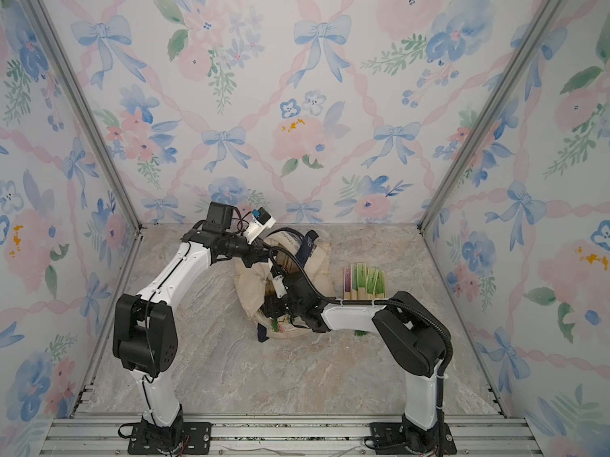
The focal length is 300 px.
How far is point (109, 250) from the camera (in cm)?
108.4
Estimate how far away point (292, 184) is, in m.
1.127
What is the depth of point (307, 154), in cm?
104.5
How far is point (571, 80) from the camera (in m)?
0.679
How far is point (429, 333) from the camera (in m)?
0.536
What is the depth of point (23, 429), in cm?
68.8
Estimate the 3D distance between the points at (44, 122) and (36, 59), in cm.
14.2
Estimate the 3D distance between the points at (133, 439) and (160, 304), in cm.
48.2
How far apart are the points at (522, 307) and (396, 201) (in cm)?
54.3
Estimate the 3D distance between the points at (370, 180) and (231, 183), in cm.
51.7
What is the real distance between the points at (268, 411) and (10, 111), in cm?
92.5
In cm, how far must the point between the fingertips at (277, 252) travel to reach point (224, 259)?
15.0
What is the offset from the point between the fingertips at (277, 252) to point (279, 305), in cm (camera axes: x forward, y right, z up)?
2.7, 0.7, -15.3
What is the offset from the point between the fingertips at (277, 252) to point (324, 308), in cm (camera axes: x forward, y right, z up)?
-11.6, 10.9, -13.5
